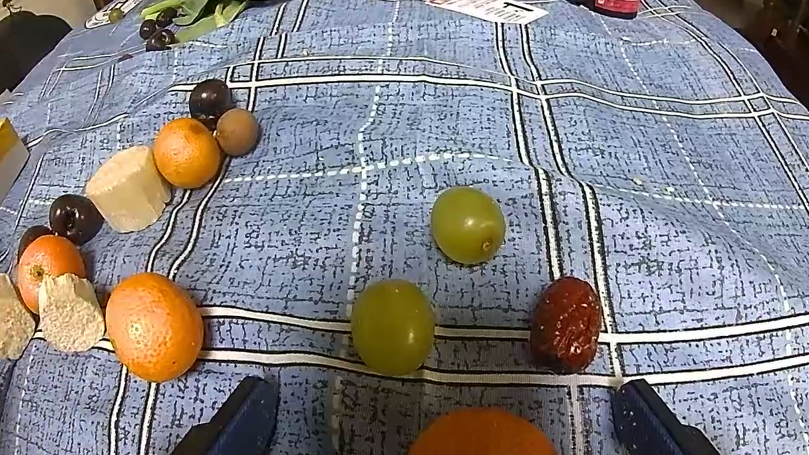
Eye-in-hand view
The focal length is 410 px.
[request] In the image, which direction should the small brown fruit at x=237, y=131 be nudged to increase its distance from the wrinkled red date, left or right?
[reply] Left.
[request] From the middle of the image, which direction, left or right, should a sideways sweep go so that it reaches the border having never met the wrinkled red date?
[reply] Left.
